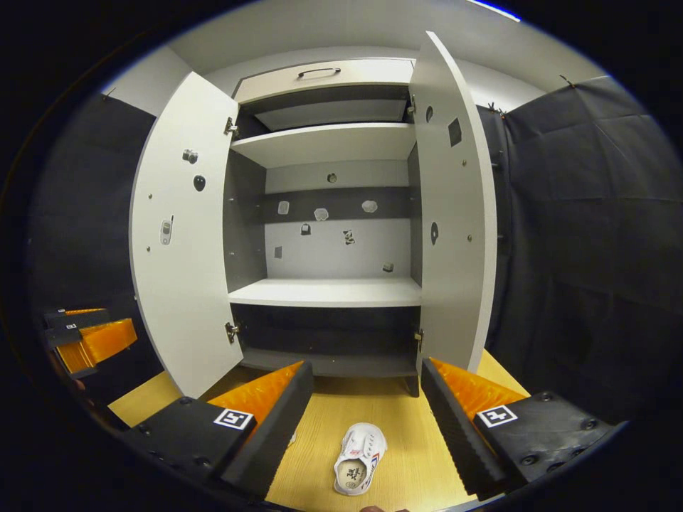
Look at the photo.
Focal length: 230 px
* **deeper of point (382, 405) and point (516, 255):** Point (516, 255)
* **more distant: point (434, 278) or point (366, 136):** Point (366, 136)
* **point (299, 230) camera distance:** 76 cm
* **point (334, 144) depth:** 57 cm
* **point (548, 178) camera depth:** 62 cm
